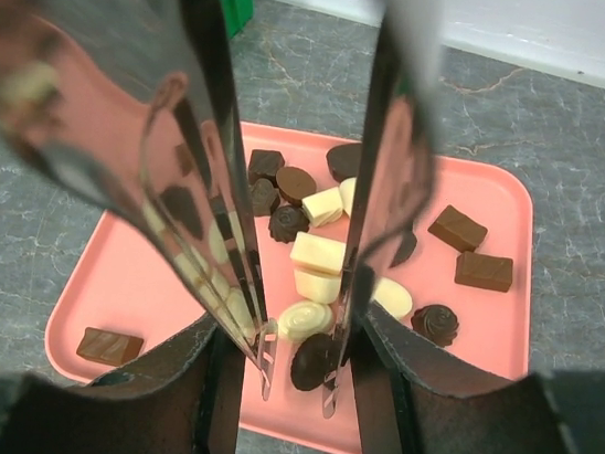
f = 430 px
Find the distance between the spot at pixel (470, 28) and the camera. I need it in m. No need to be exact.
0.41 metres

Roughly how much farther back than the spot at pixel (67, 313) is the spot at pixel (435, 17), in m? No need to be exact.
0.11 metres

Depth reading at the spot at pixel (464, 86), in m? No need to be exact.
0.38 metres

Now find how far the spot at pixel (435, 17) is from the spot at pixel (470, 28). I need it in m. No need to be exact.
0.04 metres

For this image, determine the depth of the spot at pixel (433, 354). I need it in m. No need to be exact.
0.08 metres

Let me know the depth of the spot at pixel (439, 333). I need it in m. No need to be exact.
0.27 metres

